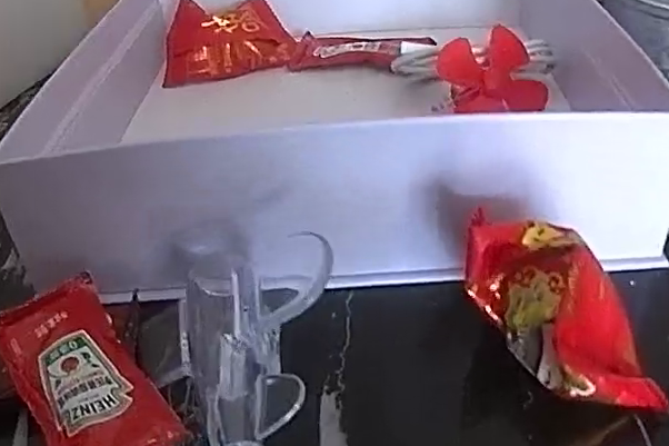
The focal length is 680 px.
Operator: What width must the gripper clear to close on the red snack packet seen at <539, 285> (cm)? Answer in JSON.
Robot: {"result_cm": 3.3}
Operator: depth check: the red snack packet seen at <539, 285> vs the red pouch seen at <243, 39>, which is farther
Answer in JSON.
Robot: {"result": "red pouch"}
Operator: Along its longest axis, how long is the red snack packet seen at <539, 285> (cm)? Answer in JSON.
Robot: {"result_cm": 6.1}
